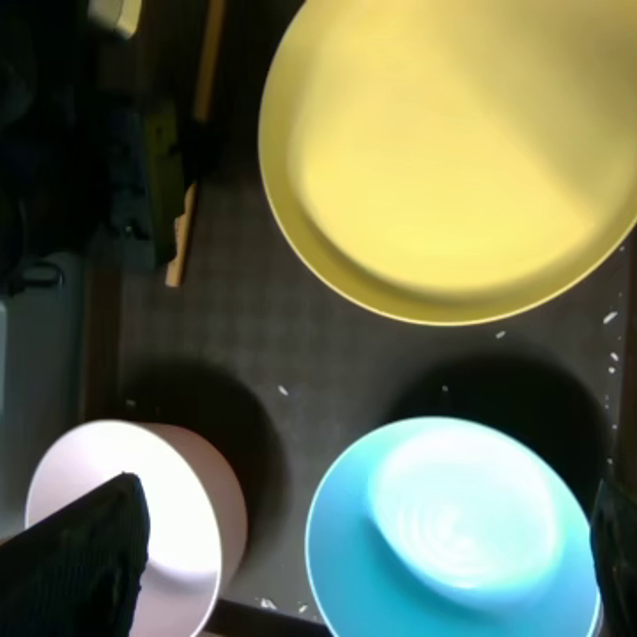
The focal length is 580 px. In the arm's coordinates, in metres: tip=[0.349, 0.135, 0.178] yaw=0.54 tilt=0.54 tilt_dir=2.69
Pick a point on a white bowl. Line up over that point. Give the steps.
White bowl: at (107, 459)
Where the gripper would land: (487, 398)
Error right in the image ≈ -0.199 m
Error up in the image ≈ -0.040 m
Image right, in the arm's axes = (cos(yaw), sin(yaw)) = (cos(0.54), sin(0.54)) = (0.858, 0.514)
Image up, in the arm's axes = (-sin(yaw), cos(yaw)) = (-0.514, 0.858)
Move = error right * image right + error up * image up = -0.199 * (0.858, 0.514) + (-0.040) * (-0.514, 0.858) = (-0.150, -0.137) m
Target = tip + move = (0.349, 0.135) + (-0.150, -0.137) = (0.199, -0.002) m
Distance to move = sqrt((-0.150)^2 + (-0.137)^2) = 0.203 m
Already lined up (within 0.02 m)? 0.203 >= 0.02, so no
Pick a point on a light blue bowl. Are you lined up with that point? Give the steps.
Light blue bowl: at (448, 551)
Where the gripper would land: (487, 398)
Error right in the image ≈ -0.018 m
Error up in the image ≈ -0.074 m
Image right, in the arm's axes = (cos(yaw), sin(yaw)) = (cos(0.54), sin(0.54)) = (0.858, 0.514)
Image up, in the arm's axes = (-sin(yaw), cos(yaw)) = (-0.514, 0.858)
Move = error right * image right + error up * image up = -0.018 * (0.858, 0.514) + (-0.074) * (-0.514, 0.858) = (0.023, -0.073) m
Target = tip + move = (0.349, 0.135) + (0.023, -0.073) = (0.372, 0.062) m
Distance to move = sqrt(0.023^2 + (-0.073)^2) = 0.077 m
Lined up (within 0.02 m)? 0.077 >= 0.02, so no
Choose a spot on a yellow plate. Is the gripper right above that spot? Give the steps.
Yellow plate: at (468, 122)
Where the gripper would land: (487, 398)
Error right in the image ≈ -0.008 m
Error up in the image ≈ 0.130 m
Image right, in the arm's axes = (cos(yaw), sin(yaw)) = (cos(0.54), sin(0.54)) = (0.858, 0.514)
Image up, in the arm's axes = (-sin(yaw), cos(yaw)) = (-0.514, 0.858)
Move = error right * image right + error up * image up = -0.008 * (0.858, 0.514) + 0.130 * (-0.514, 0.858) = (-0.074, 0.107) m
Target = tip + move = (0.349, 0.135) + (-0.074, 0.107) = (0.275, 0.242) m
Distance to move = sqrt((-0.074)^2 + 0.107^2) = 0.130 m
Lined up (within 0.02 m)? 0.130 >= 0.02, so no
